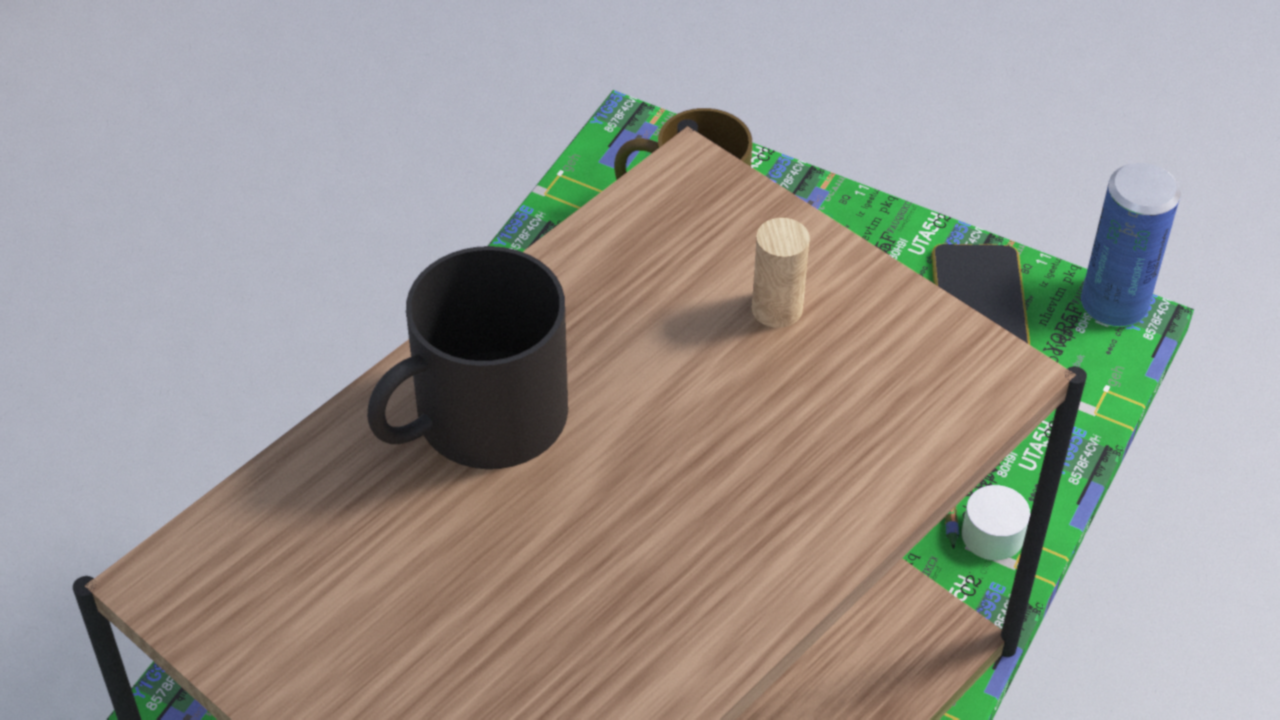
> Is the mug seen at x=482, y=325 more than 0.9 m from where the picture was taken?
yep
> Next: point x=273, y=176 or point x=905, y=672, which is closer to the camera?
point x=905, y=672
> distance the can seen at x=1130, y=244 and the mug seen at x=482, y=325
0.58 m
